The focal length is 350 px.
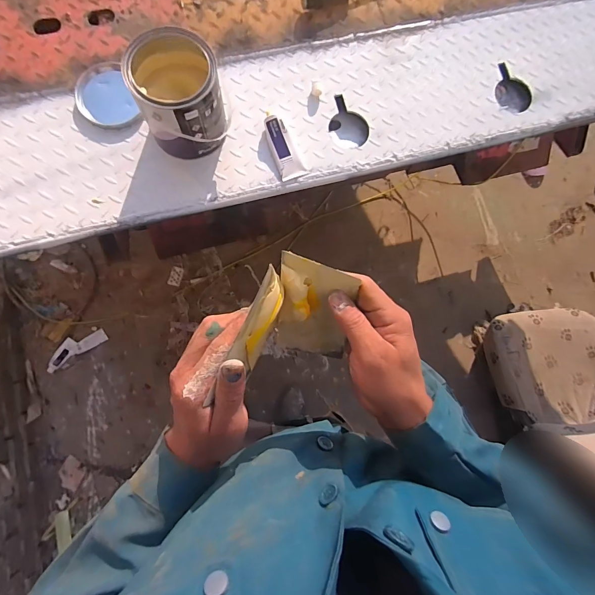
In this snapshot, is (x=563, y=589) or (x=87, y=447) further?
(x=87, y=447)

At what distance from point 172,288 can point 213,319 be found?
1.317 metres

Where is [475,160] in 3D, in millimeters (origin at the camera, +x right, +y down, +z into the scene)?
(685, -528, 1337)

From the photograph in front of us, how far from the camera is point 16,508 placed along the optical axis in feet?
4.152

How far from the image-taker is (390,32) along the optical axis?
0.796 m

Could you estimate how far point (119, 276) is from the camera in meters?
1.543

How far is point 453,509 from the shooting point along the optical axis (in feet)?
0.908

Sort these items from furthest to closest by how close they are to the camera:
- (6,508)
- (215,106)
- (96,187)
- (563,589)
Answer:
(6,508)
(96,187)
(215,106)
(563,589)

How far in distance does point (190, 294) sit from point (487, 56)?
4.276ft

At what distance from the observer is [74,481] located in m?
1.388

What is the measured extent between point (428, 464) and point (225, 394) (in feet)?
0.718

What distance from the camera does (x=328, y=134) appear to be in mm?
746

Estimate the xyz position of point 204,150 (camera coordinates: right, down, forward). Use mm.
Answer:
(-183, -290, 689)

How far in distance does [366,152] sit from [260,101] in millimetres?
251

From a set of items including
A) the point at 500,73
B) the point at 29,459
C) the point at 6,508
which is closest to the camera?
the point at 500,73

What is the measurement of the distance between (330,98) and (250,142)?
204 millimetres

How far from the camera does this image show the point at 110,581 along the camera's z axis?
0.304 m

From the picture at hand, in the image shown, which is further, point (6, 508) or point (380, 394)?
point (6, 508)

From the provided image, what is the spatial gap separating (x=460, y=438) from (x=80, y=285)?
66.26 inches

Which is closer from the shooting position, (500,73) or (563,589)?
(563,589)

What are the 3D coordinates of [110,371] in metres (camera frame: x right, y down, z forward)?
(-0.799, 0.317, 1.488)

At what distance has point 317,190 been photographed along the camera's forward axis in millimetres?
1663

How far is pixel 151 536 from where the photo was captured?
317mm
